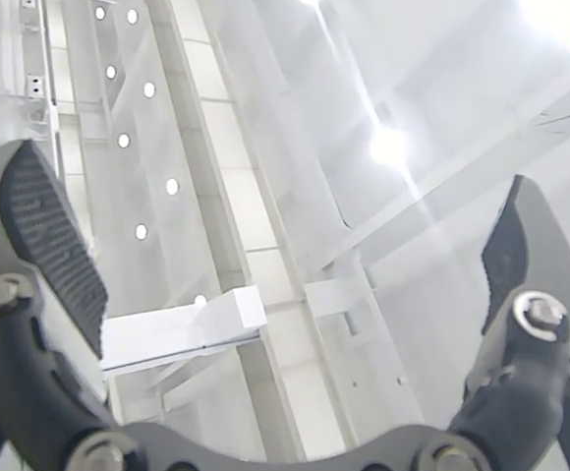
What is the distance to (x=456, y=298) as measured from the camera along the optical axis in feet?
13.423

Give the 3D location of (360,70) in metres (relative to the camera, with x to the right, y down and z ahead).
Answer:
(0.758, -1.632, 4.503)

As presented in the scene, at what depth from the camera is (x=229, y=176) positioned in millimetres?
5236

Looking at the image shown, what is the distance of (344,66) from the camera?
460.8 centimetres

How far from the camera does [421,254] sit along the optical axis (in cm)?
429.5

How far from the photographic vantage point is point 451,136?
396.5cm

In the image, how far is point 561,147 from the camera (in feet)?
10.968

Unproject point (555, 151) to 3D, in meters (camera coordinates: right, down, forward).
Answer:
(1.987, -0.600, 3.380)

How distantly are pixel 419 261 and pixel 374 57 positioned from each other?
196.3 centimetres

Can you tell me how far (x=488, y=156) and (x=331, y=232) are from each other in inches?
69.24

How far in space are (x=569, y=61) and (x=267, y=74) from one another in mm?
3113

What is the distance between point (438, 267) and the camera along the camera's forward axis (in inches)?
164.43

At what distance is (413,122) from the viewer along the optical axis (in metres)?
4.220

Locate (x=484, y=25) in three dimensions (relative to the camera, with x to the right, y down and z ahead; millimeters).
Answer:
(1604, -1662, 3528)

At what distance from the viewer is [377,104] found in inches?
173.35
